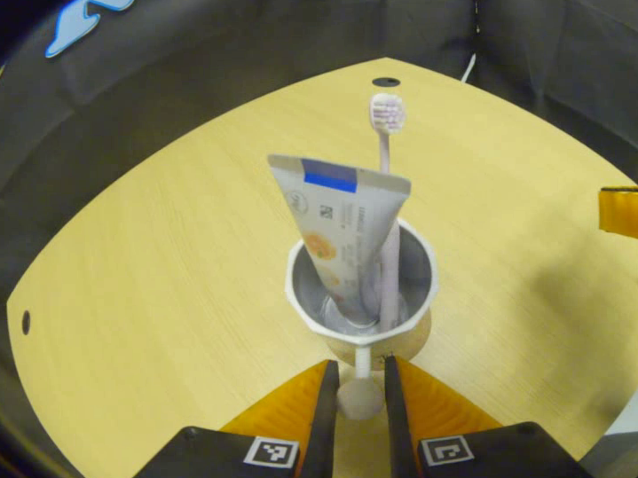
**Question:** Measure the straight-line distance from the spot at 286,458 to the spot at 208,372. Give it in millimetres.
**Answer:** Roughly 174 millimetres.

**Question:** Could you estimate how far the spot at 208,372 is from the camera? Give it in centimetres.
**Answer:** Roughly 20 centimetres.

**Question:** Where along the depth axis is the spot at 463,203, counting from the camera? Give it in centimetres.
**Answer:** Roughly 26 centimetres.

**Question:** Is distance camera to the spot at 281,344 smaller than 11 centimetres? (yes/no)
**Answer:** No.

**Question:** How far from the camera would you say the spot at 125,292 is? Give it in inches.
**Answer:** Roughly 10 inches.

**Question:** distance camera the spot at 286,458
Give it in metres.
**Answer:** Roughly 0.06 metres.

